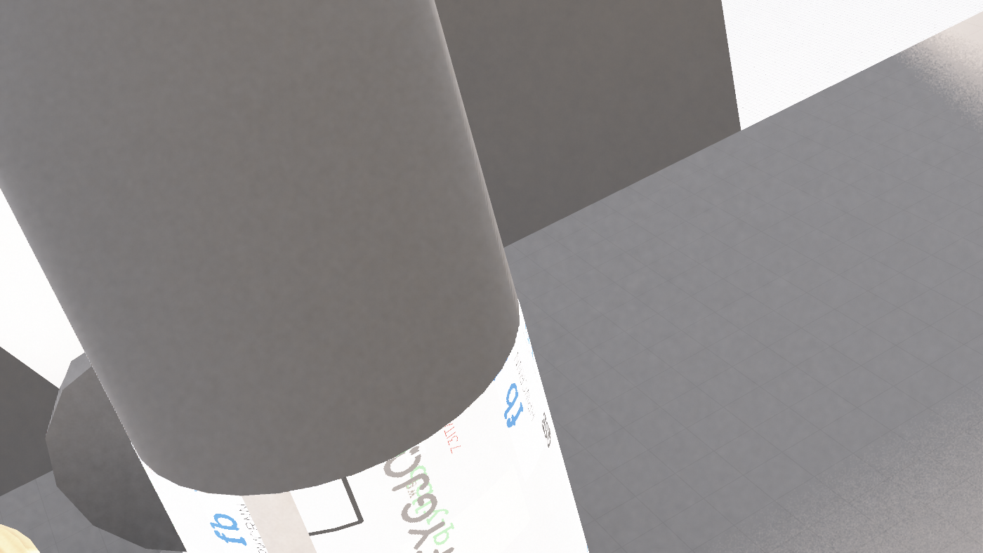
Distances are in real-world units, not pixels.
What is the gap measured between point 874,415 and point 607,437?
9.6 cm

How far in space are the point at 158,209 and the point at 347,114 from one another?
0.034 m

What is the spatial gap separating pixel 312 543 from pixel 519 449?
0.154ft

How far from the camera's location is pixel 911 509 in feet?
1.315

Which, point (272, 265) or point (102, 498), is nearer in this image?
point (272, 265)

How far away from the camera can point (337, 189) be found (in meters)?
0.210

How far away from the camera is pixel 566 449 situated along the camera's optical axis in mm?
466

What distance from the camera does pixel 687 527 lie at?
16.46 inches

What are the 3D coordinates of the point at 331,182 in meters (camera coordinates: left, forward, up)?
(0.027, 0.209, 0.016)

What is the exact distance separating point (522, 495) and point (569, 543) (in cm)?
2.9

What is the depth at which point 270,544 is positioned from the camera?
0.245 m

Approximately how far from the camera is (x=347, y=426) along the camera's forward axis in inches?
9.06

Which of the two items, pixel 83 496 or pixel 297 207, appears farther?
pixel 83 496

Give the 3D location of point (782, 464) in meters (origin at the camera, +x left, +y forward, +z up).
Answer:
(-0.100, 0.432, -0.065)

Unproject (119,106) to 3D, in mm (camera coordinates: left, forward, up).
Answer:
(58, 195, 27)

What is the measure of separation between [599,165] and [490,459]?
2.625 feet

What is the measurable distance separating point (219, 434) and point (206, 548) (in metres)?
0.038

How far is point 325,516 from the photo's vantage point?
0.239 metres

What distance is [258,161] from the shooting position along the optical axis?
7.94 inches

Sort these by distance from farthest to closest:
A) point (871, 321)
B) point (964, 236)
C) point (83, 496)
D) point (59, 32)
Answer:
point (964, 236)
point (871, 321)
point (83, 496)
point (59, 32)

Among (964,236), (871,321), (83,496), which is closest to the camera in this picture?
(83,496)

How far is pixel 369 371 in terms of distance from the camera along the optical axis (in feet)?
0.744
